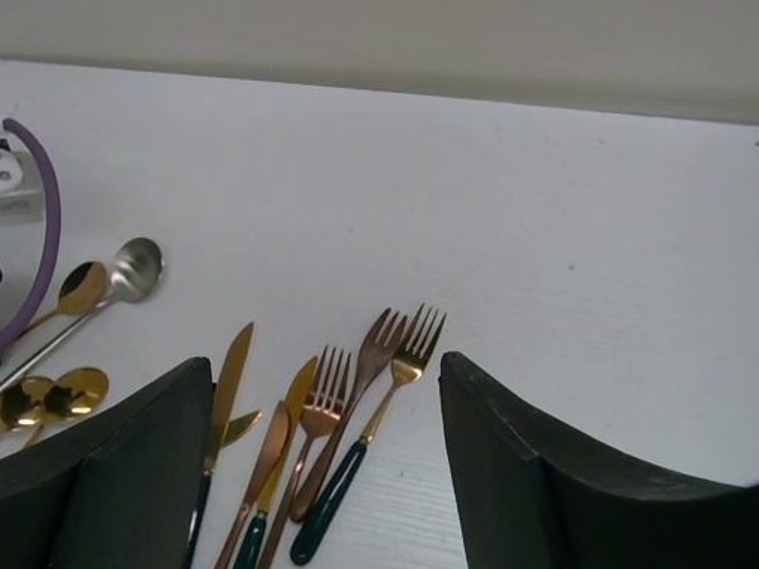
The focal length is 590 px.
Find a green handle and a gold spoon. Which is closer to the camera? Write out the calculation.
Green handle: pixel (308, 539), depth ≈ 36.2 cm
Gold spoon: pixel (72, 398), depth ≈ 42.4 cm
Comparison: 36.2 < 42.4
Closer to the camera: green handle
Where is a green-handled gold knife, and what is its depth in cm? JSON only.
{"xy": [221, 435], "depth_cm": 40.3}
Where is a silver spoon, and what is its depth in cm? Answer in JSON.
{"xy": [136, 271], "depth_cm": 45.1}
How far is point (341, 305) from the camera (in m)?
0.45
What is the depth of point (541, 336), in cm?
42.6
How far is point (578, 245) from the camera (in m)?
0.46
